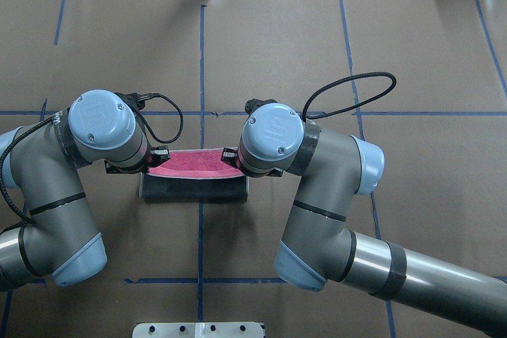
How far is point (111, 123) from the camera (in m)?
0.442
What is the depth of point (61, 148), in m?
0.460
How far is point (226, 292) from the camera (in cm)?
74.2
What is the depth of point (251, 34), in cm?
98.3
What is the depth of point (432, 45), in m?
0.979
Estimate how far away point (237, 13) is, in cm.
101.6
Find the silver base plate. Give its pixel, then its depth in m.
(143, 330), 0.709 m
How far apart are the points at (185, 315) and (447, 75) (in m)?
0.898
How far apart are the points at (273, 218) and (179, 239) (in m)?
0.217
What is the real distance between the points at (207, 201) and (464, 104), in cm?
70.4
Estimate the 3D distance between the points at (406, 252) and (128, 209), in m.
0.560
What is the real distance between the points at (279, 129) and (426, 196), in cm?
56.6
